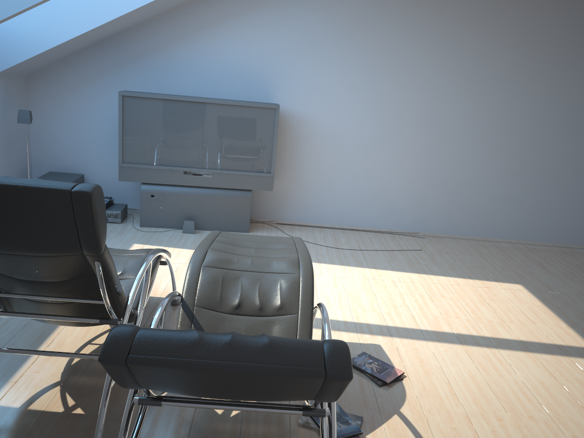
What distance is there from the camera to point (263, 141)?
5.55 meters

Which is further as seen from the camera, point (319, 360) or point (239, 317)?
point (239, 317)

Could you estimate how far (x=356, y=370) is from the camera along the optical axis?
318 centimetres

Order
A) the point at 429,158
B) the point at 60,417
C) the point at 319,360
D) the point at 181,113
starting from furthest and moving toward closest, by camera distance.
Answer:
the point at 429,158
the point at 181,113
the point at 60,417
the point at 319,360

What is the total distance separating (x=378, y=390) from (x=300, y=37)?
407 centimetres

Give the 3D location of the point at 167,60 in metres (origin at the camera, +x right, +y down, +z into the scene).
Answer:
(-1.40, -1.78, 5.70)

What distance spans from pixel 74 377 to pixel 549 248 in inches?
219

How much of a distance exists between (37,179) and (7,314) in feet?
2.77

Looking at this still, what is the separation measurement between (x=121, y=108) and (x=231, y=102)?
3.78 feet

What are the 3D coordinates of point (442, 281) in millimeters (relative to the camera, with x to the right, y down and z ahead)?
(1439, 596, 4825)

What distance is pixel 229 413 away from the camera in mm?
2667

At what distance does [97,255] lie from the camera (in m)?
2.16

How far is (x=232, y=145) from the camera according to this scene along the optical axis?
553cm

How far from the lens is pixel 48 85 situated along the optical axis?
5.75m

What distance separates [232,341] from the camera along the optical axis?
59.8 inches

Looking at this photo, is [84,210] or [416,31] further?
[416,31]

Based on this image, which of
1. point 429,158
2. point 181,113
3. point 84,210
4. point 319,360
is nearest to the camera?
point 319,360

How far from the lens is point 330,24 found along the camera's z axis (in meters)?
5.62

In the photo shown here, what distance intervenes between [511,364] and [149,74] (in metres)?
4.67

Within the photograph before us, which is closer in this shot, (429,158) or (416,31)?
(416,31)

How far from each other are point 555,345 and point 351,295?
157 cm

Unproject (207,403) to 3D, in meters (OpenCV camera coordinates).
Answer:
(-0.32, 0.70, 1.92)

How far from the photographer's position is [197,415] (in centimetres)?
263
